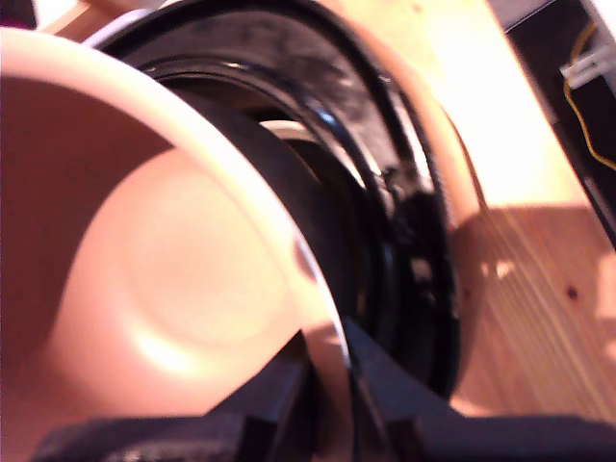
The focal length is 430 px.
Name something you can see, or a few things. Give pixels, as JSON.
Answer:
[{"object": "pot", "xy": [184, 261]}]

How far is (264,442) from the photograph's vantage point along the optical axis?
69mm

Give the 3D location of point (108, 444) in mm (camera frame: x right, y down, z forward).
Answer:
(-26, 27, 56)

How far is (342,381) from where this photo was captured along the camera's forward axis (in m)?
0.100

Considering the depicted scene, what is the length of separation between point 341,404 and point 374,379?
15 millimetres

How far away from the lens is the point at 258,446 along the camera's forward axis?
66 mm

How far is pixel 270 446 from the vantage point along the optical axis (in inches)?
2.83

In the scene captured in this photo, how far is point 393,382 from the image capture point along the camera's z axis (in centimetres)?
9.0

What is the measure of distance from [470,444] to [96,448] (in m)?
0.046

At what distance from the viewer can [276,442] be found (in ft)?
0.245

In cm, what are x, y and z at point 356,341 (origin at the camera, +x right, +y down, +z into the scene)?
(1.2, 2.9, 11.1)

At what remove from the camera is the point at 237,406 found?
3.26 inches

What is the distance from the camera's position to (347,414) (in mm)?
101
